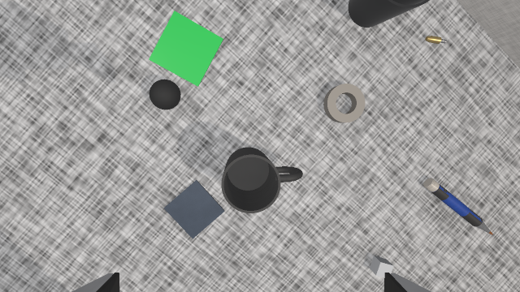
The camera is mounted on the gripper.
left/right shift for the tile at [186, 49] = Left 10.0 cm
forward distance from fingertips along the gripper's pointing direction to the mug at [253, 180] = 32.9 cm
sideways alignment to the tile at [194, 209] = Left 9.2 cm
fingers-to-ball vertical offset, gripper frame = Up 11.1 cm
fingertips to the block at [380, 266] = 41.0 cm
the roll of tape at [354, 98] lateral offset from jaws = Right 15.3 cm
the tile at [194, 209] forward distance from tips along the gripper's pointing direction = 32.5 cm
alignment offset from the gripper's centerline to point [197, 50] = Left 8.4 cm; up 18.0 cm
